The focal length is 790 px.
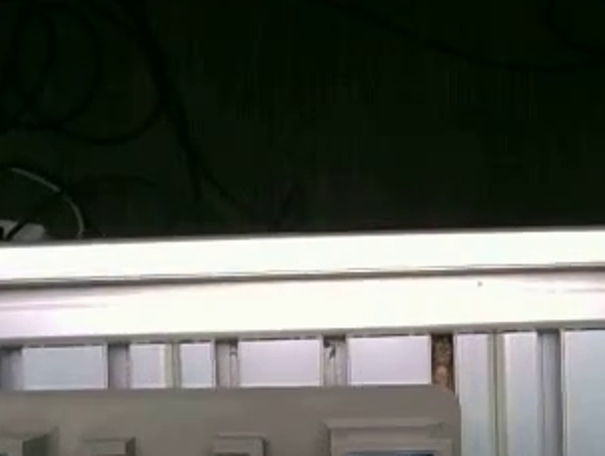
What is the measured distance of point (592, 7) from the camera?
45.32 inches

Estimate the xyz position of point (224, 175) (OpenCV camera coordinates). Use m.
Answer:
(-0.108, -0.071, 1.145)

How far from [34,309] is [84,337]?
0.83 inches

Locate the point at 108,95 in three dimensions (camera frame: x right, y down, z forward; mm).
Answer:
(-270, -183, 1171)

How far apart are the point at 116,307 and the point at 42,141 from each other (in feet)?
3.052

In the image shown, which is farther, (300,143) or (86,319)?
(300,143)

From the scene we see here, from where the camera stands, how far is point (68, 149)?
1.164m

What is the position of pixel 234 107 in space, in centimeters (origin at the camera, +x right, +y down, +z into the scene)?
(-9.3, -16.6, 115.7)

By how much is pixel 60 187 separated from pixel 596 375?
3.233 ft

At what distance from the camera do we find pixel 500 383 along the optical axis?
28.9cm

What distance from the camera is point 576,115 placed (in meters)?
1.134

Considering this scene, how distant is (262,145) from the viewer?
1148 millimetres

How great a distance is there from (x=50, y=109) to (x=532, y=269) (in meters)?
1.000

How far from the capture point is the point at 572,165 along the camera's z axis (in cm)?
112.5

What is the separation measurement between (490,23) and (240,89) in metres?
0.367

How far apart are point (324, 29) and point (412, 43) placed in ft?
0.412

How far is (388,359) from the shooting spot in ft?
0.957

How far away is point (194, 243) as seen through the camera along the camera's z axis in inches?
11.76

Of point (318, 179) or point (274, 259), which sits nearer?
point (274, 259)

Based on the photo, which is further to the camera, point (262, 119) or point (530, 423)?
point (262, 119)

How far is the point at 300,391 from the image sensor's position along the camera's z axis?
28.6 centimetres
